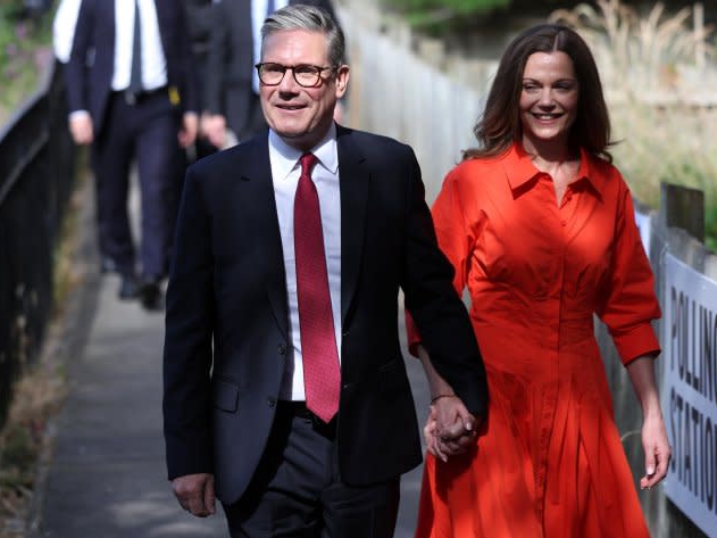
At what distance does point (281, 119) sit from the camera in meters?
9.01

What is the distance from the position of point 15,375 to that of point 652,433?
343 inches

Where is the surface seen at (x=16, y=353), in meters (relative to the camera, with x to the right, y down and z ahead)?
(-1.63, 0.40, 18.75)

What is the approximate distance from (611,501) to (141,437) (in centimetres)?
782

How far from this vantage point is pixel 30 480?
644 inches

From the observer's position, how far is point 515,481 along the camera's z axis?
10.1 metres

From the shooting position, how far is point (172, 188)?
23008mm

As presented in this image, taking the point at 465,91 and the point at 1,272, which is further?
the point at 465,91

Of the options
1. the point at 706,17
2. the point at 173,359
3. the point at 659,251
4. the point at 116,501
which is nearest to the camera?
the point at 173,359

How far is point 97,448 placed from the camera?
1746 centimetres

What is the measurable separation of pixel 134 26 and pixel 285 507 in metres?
13.7

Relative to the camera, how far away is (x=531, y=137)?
10.6m

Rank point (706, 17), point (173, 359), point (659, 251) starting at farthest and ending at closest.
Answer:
point (706, 17)
point (659, 251)
point (173, 359)

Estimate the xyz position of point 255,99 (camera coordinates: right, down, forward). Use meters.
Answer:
(-0.64, -1.04, 24.15)

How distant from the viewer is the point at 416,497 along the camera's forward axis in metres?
15.8

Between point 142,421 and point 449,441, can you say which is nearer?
point 449,441

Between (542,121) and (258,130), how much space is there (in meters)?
13.7

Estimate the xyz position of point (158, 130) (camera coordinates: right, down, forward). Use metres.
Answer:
(-1.17, -0.81, 22.87)

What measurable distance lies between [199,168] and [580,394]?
1.57 m

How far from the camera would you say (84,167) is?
3564 cm

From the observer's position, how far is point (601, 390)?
1038 centimetres

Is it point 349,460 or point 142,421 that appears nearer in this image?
point 349,460

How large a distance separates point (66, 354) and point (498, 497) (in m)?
11.4
